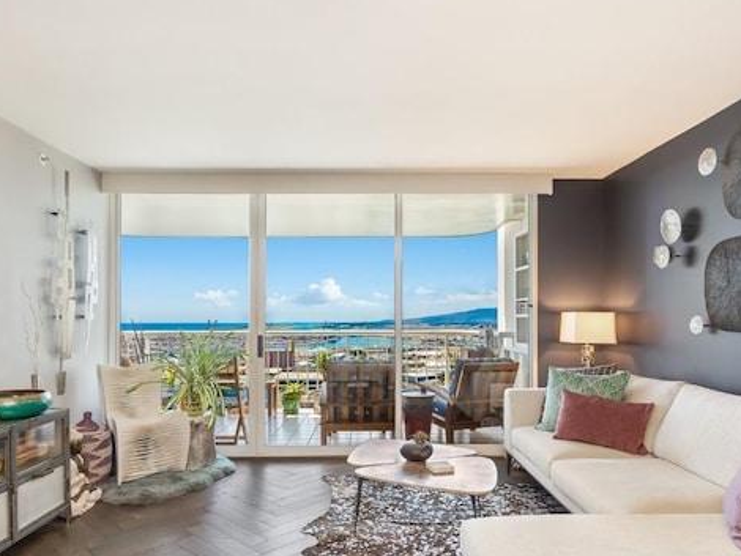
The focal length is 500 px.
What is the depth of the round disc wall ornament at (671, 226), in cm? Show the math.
Edge pixels: (670, 208), (670, 244)
True size ≈ 25.1 cm
Size in the image = 244 - 208 = 36 px
Depth = focal length * true size / size in the image = 500 * 25.1 / 36 = 348.6 cm
